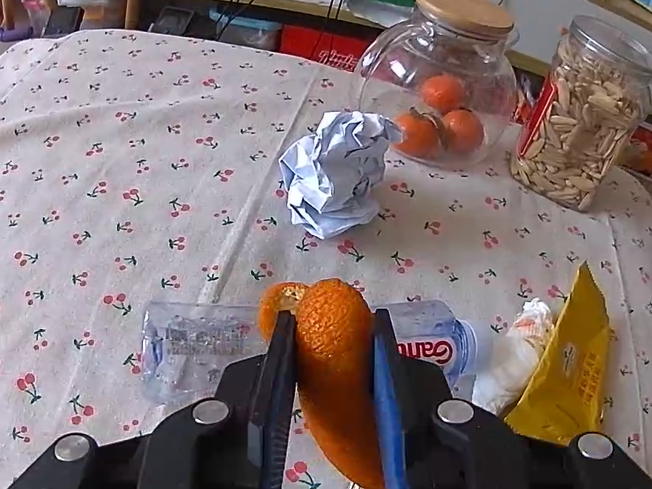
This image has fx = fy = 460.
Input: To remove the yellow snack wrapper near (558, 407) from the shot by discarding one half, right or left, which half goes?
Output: right
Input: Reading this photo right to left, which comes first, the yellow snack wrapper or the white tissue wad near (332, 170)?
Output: the yellow snack wrapper
